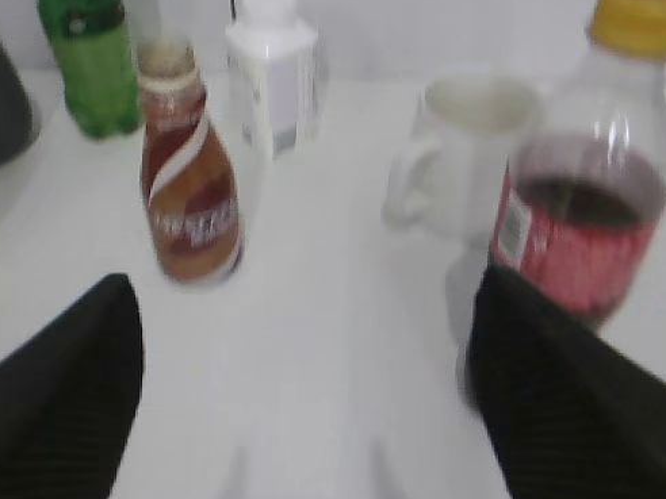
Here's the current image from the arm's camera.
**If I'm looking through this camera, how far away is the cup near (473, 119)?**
The cup near (473, 119) sits about 0.410 m away.

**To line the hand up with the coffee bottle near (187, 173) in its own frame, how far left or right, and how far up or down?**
The gripper should go 0.058 m left and 0.059 m down.

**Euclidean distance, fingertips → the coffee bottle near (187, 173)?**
Approximately 0.220 m.

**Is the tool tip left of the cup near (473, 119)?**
yes

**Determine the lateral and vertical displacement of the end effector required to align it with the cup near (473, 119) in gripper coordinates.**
In the tool frame, pointing the fingers straight at the cup near (473, 119) calls for a shift of 0.105 m right and 0.061 m down.

